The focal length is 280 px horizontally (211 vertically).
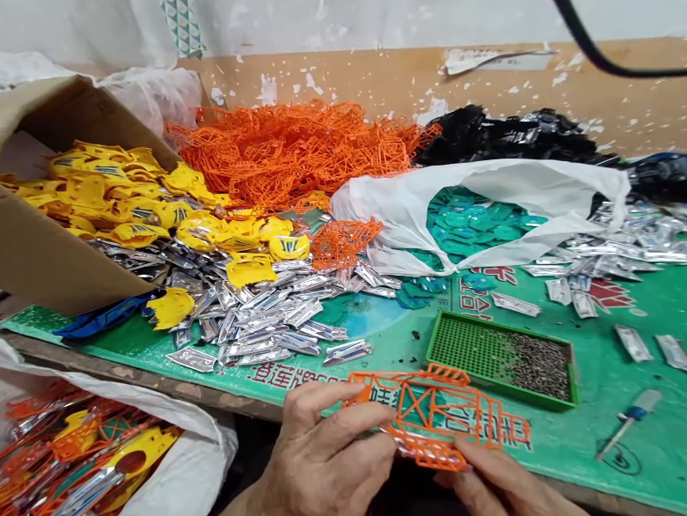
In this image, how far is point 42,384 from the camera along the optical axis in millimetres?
413

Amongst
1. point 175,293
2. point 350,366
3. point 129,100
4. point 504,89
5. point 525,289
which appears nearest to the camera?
point 350,366

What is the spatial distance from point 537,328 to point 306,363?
0.959 feet

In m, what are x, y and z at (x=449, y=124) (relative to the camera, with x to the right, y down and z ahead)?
(0.236, -0.397, 0.645)

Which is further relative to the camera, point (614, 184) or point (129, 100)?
point (129, 100)

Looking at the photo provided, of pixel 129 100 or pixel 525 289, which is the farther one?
pixel 129 100

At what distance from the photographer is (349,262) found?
45.2 centimetres

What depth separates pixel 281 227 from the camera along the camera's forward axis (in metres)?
0.496

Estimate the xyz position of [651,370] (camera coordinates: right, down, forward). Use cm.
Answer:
(33.5, 16.3, 31.9)

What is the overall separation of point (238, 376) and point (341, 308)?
6.42 inches

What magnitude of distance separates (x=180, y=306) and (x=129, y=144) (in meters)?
0.383

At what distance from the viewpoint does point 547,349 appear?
0.314 metres

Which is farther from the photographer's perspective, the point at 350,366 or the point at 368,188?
the point at 368,188

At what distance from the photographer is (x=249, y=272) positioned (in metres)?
0.400

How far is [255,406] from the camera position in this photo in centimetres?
27.3

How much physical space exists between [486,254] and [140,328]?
528mm

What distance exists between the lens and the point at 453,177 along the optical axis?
0.445 metres

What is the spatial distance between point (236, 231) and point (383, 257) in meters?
0.257

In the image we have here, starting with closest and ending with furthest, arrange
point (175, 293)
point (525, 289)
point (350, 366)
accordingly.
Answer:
point (350, 366), point (175, 293), point (525, 289)

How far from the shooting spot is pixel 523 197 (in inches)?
20.34

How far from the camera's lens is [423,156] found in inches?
24.75

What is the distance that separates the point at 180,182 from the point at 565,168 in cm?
63.2

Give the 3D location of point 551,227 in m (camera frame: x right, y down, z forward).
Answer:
(0.325, -0.063, 0.456)
